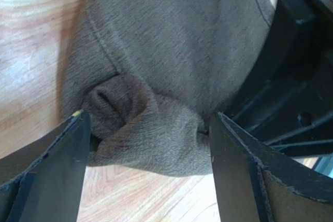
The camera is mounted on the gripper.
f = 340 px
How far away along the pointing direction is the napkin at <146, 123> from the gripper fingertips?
1.6 centimeters or so.
